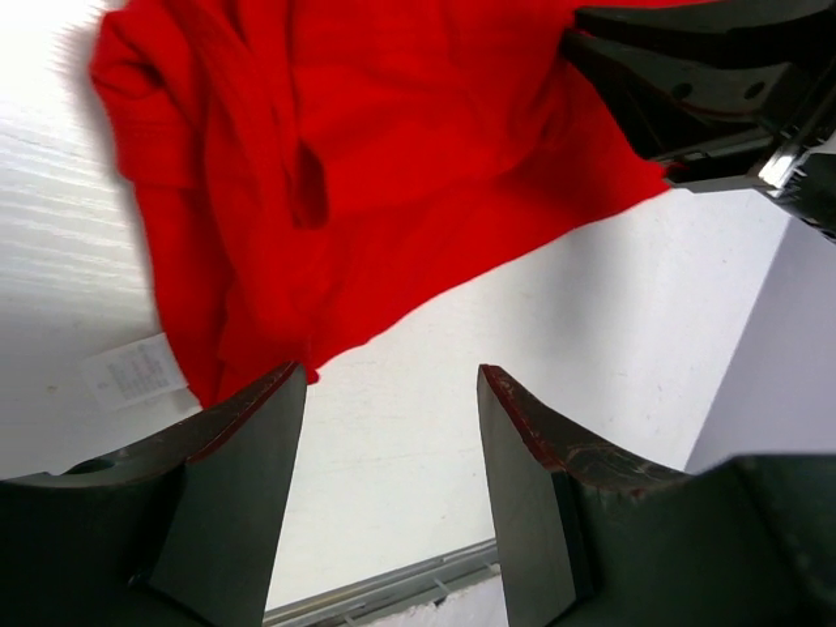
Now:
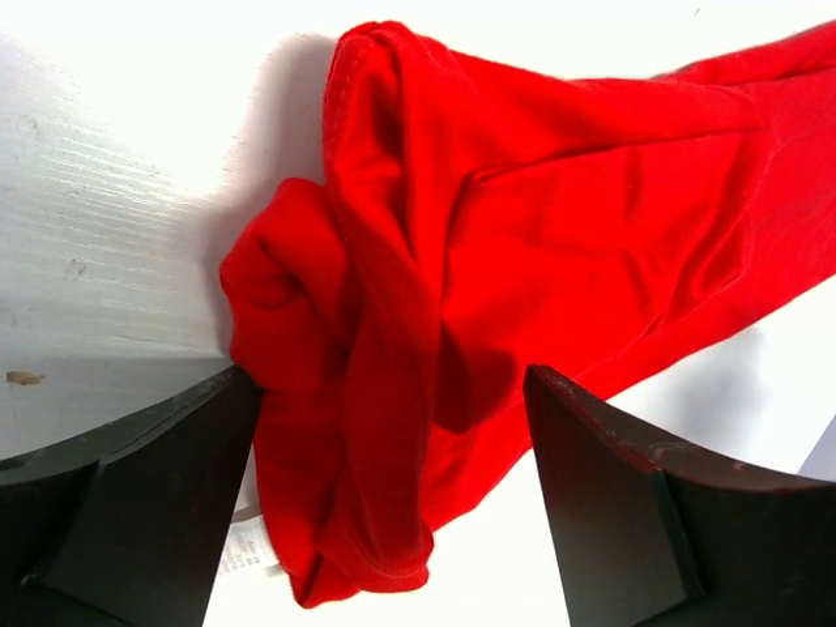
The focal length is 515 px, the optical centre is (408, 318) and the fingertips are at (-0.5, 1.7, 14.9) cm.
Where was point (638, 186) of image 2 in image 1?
[455, 28]
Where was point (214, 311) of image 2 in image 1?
[98, 130]
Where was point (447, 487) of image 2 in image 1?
[331, 308]
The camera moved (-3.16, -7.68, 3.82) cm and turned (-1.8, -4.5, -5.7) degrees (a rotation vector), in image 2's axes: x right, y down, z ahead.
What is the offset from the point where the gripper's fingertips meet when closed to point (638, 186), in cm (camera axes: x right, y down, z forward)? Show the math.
Same point in image 1: (455, 28)
Lens distortion: small
Without the rotation = (455, 28) rotated by (1.8, 4.5, 5.7) degrees = (528, 11)
Disparity in y = 11 - 186 = -175 px
Pixels from centre = 11 - 318 = -307 px
Depth = (focal length * move down - pixels from centre * move ahead) / disparity = (515 * (-7.68) - (-307) * 3.82) / (-175) = (-3955.2 - (-1172.74)) / (-175) = -2782.46 / (-175) = 15.9 cm
Right of the camera = (x - centre x) * depth / focal length = (638 - 408) * 15.9 / 515 = 7.1 cm
Down from the camera = (y - centre y) * depth / focal length = (186 - 318) * 15.9 / 515 = -4.1 cm
From the fingertips = (right, down, depth) - fingertips = (7.1, -4.1, 15.9) - (-0.5, 1.7, 14.9) = (7.6, -5.8, 1.0) cm
Between the fingers? no
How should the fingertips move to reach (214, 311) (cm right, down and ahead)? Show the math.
Same point in image 1: (98, 130)
Lens distortion: small
Without the rotation = (98, 130) rotated by (1.8, 4.5, 5.7) degrees = (167, 92)
Disparity in y = 92 - 311 = -219 px
Pixels from centre = 92 - 318 = -226 px
Depth = (focal length * move down - pixels from centre * move ahead) / disparity = (515 * (-7.68) - (-226) * 3.82) / (-219) = (-3955.2 - (-863.32)) / (-219) = -3091.88 / (-219) = 14.1 cm
Right of the camera = (x - centre x) * depth / focal length = (214 - 408) * 14.1 / 515 = -5.3 cm
Down from the camera = (y - centre y) * depth / focal length = (311 - 318) * 14.1 / 515 = -0.2 cm
From the fingertips = (right, down, depth) - fingertips = (-5.3, -0.2, 14.1) - (-0.5, 1.7, 14.9) = (-4.8, -1.9, -0.8) cm
Between the fingers? maybe
